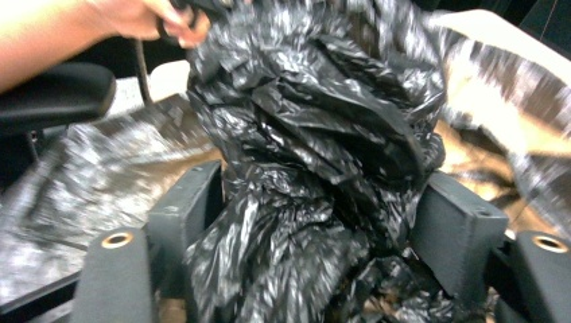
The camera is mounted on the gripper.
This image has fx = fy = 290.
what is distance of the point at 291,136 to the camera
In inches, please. approximately 3.5 in
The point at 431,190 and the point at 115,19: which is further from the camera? the point at 115,19
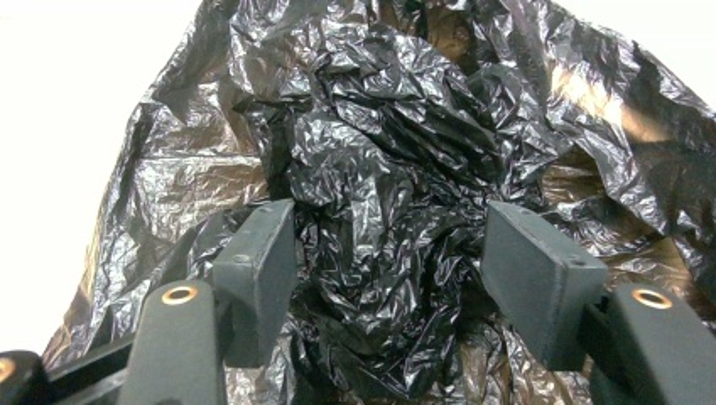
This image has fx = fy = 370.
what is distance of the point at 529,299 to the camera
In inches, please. approximately 3.1 in
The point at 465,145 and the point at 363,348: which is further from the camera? the point at 465,145
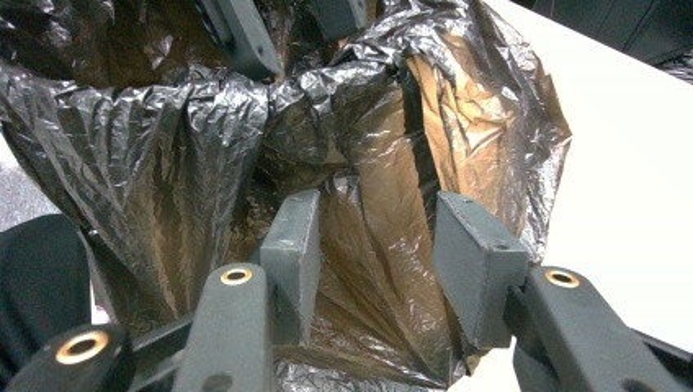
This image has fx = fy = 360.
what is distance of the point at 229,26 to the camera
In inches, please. approximately 4.6 in
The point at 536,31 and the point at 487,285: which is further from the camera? the point at 536,31
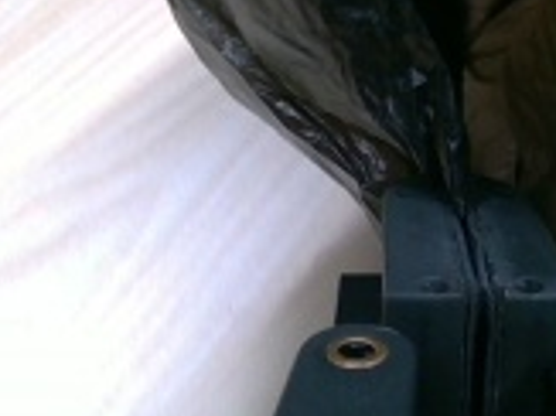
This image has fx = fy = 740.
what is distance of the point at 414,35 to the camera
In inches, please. approximately 3.7 in
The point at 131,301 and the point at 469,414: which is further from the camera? the point at 131,301
